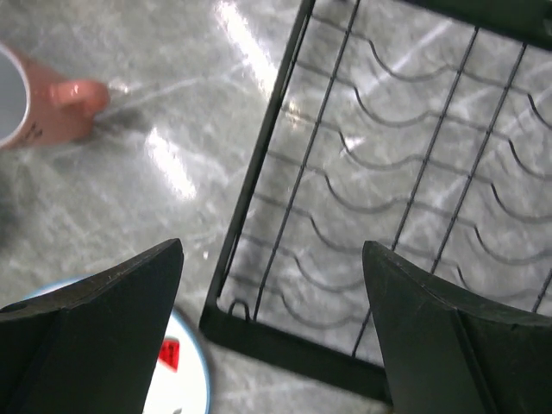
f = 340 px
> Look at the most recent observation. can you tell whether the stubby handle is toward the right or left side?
left
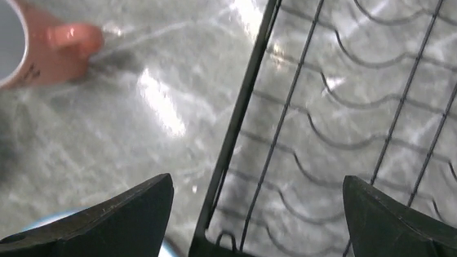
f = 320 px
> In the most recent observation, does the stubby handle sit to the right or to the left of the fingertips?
left
